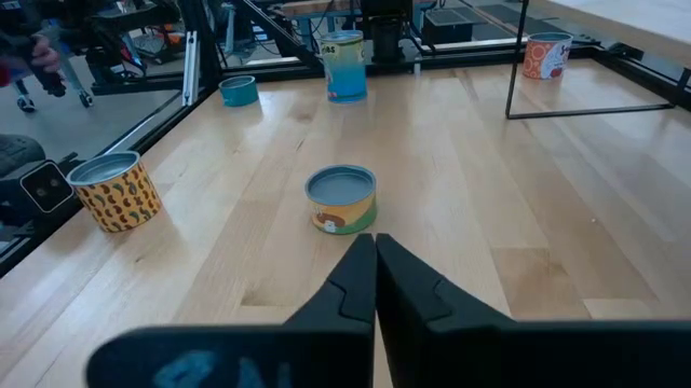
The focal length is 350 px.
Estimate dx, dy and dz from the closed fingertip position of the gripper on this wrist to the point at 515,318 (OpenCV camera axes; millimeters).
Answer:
(101, 64, 115)

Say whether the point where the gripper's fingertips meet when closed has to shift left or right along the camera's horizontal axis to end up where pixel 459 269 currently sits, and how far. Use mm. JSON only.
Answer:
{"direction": "right", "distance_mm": 77}

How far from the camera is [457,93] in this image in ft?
1.830

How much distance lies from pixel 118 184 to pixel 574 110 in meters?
0.543

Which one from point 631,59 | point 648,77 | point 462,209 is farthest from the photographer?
point 631,59

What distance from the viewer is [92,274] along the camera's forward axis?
30.2cm

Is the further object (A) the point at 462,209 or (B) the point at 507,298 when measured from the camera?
(A) the point at 462,209

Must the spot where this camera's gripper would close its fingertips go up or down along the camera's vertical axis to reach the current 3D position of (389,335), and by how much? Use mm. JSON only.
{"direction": "down", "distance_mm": 19}

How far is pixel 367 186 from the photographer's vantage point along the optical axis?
0.317 m

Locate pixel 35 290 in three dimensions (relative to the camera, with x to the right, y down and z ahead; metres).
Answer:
(-0.264, 0.084, 0.293)

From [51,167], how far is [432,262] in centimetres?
40.8

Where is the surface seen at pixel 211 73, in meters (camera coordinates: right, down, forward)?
(-0.274, -0.245, 0.715)

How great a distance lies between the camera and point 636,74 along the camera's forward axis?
1.725 ft

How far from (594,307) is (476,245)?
3.39 inches

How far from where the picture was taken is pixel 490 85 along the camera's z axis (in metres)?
0.568

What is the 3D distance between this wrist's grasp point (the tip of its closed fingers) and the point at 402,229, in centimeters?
20.3

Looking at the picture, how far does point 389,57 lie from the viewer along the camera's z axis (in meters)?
0.672

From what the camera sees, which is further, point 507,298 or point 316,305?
point 507,298

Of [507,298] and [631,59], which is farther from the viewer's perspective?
[631,59]

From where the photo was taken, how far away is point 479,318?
58 mm

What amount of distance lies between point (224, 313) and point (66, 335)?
117 millimetres

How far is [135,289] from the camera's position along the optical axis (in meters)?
0.281

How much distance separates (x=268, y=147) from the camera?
470 mm

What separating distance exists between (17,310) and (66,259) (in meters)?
0.056

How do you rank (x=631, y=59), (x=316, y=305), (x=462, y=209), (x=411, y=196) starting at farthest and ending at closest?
1. (x=631, y=59)
2. (x=411, y=196)
3. (x=462, y=209)
4. (x=316, y=305)

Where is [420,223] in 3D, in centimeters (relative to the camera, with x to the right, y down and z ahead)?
(6.9, 2.8, 31.1)

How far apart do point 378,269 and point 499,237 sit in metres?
0.235
